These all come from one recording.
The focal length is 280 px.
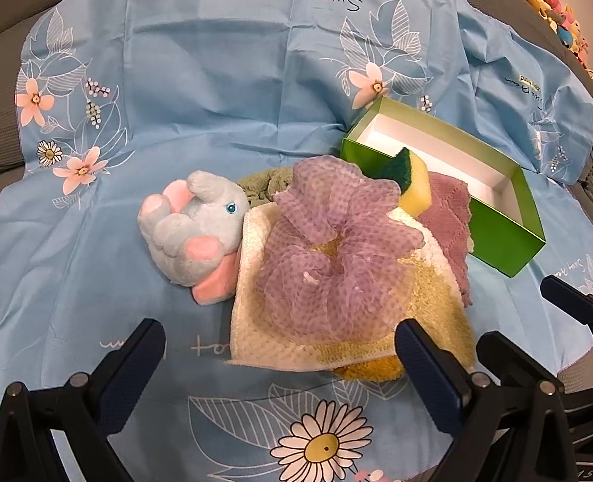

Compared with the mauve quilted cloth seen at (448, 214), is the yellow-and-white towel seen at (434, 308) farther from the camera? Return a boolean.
False
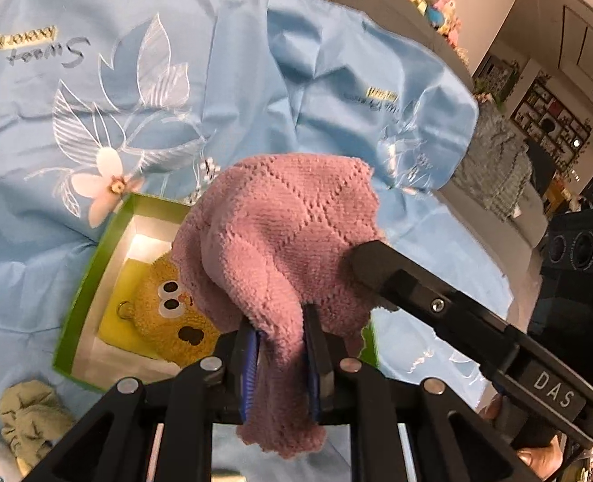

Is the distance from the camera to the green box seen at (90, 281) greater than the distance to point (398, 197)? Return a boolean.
False
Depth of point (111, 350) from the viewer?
Roughly 0.204 meters.
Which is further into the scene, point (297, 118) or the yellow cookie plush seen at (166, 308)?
That's point (297, 118).
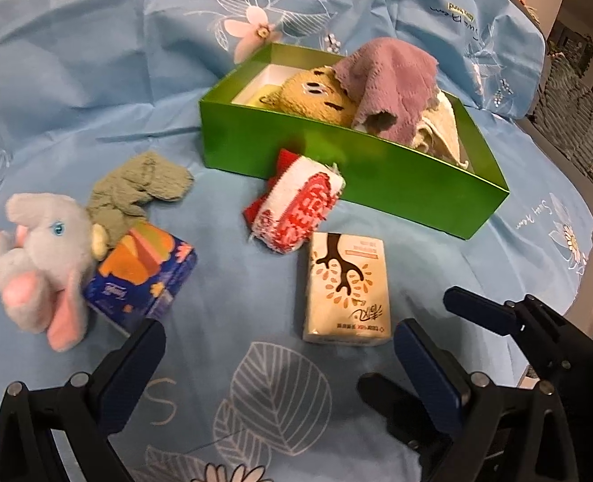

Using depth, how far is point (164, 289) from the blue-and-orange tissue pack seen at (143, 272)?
Around 0.018 meters.
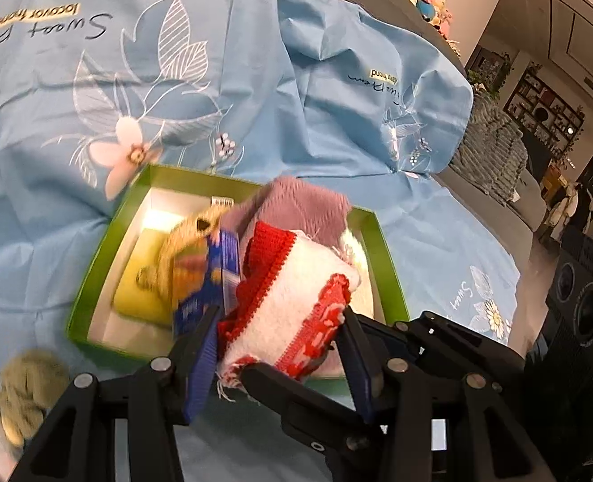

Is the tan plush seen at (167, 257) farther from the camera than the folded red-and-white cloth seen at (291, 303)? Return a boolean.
True
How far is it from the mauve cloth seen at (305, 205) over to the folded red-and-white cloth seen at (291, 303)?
~0.130 meters
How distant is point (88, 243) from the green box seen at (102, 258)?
approx 0.095 meters
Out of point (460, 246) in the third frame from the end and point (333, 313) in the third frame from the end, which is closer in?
Point (333, 313) in the third frame from the end is the nearer one.
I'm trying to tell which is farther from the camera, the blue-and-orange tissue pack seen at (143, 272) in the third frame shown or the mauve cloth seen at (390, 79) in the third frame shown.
The mauve cloth, I'd say.
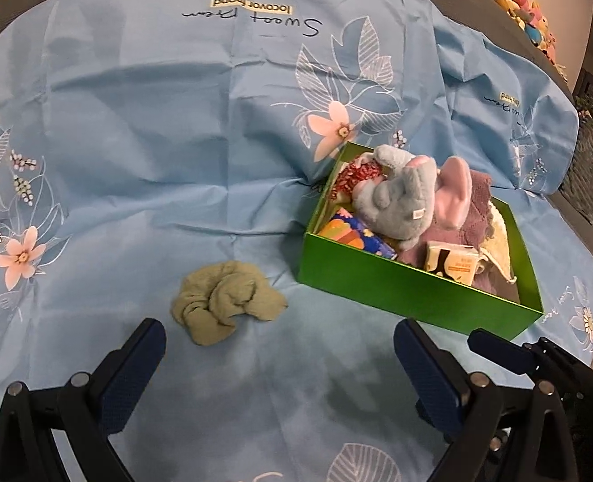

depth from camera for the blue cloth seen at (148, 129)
Around 0.277 meters.
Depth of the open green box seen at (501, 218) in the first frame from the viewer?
About 0.236 meters from the camera.
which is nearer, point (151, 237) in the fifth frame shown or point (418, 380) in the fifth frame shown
Point (418, 380) in the fifth frame shown is the nearer one.
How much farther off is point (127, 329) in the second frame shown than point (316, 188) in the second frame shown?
Point (127, 329) in the second frame shown sits 0.084 meters further back.
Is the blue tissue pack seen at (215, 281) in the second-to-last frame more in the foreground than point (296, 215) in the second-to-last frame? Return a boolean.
True
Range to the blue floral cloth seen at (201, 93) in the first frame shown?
Its depth is about 0.362 meters.
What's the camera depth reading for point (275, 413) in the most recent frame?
It's about 0.188 meters away.
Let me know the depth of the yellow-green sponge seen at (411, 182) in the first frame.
0.191 meters or so.
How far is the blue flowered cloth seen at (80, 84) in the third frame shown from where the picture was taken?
I'd estimate 0.227 meters.
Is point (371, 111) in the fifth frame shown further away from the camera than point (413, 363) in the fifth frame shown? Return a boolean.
True
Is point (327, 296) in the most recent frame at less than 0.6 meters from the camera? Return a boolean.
True
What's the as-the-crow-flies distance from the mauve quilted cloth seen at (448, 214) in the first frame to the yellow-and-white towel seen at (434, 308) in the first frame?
~0.117 meters
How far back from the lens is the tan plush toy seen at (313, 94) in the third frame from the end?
The tan plush toy seen at (313, 94) in the third frame from the end sits about 0.240 meters away.
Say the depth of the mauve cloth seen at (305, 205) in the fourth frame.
Approximately 0.216 meters.
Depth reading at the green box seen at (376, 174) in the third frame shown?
It's about 0.207 meters away.
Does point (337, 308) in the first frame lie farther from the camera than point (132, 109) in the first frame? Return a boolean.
False
